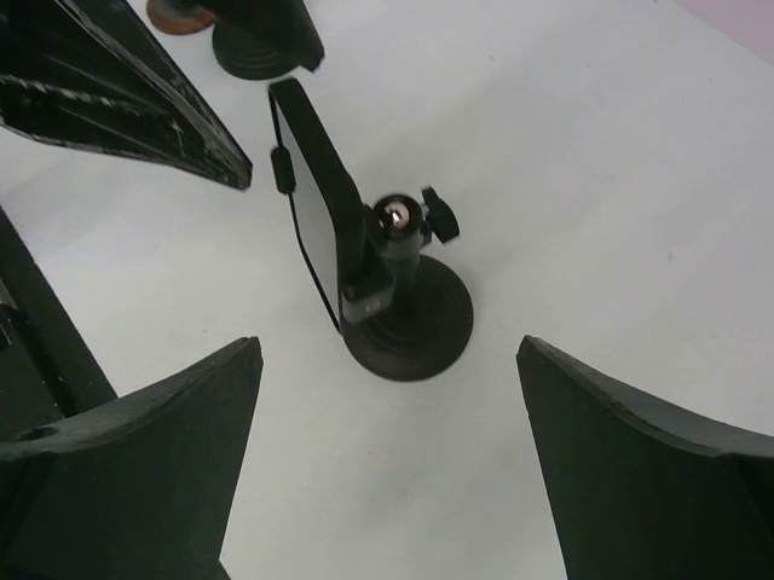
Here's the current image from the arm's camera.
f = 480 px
1. how much further does the gripper need to advance to be level with the phone @ x=313, y=198
[A] 3.9 centimeters
[B] 2.2 centimeters
[C] 13.1 centimeters
[D] 7.2 centimeters
[D] 7.2 centimeters
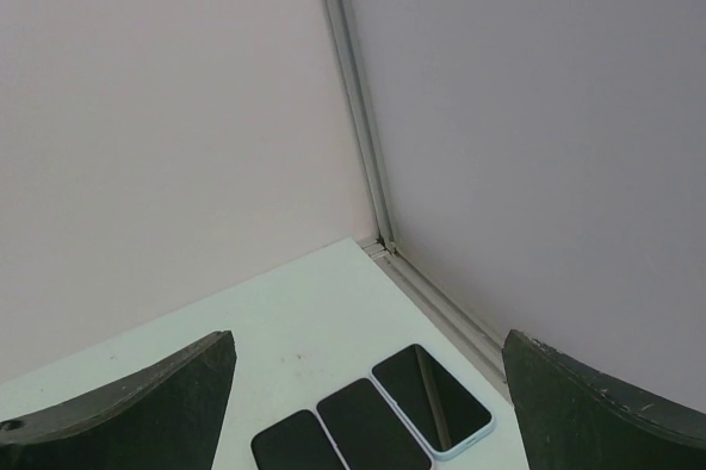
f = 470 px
2. how much further does the gripper need to advance to be level with the lilac case @ x=375, y=441
[A] 4.9 centimeters
[B] 18.7 centimeters
[C] 9.5 centimeters
[C] 9.5 centimeters
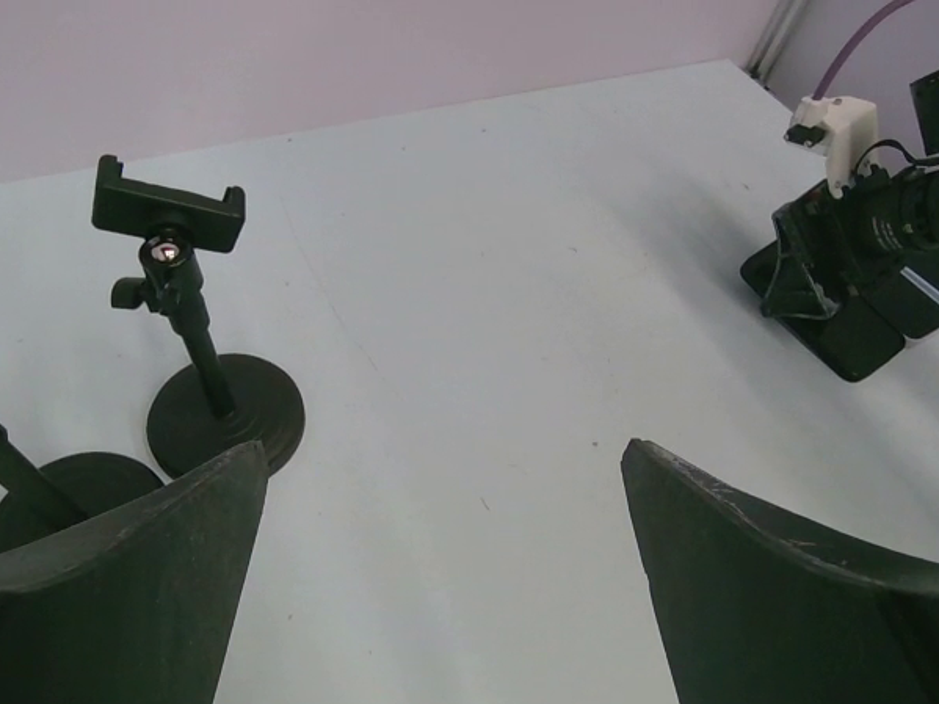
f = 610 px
3. how much further does the gripper need to advance to be level with the phone stand @ x=198, y=337
[A] 17.2 centimeters
[B] 35.9 centimeters
[A] 17.2 centimeters
